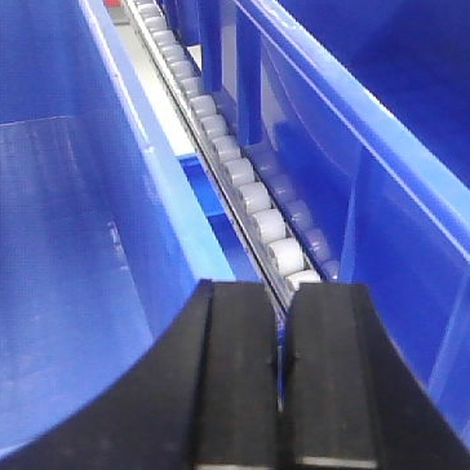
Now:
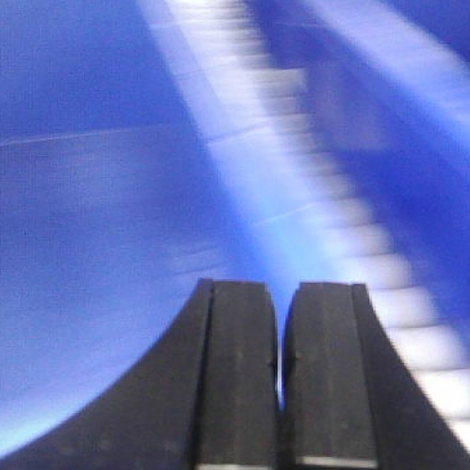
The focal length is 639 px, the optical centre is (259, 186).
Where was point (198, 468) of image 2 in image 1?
on the gripper
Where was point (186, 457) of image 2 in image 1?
on the gripper
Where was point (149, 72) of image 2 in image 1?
[60, 62]
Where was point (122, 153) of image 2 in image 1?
[37, 144]
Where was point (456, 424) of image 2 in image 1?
hidden
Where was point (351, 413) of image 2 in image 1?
on the gripper
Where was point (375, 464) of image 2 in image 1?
on the gripper
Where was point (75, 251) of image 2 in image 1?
out of view
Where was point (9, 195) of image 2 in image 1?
out of view
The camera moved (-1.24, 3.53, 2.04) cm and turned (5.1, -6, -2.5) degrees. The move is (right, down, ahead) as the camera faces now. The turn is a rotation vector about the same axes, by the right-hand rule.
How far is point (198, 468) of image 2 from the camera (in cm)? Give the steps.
In image 1: it moves with the camera, so can't triangulate
Depth by eye ≈ 7.9 cm
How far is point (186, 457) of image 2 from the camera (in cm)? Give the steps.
In image 1: it moves with the camera, so can't triangulate
Depth by eye ≈ 7.4 cm
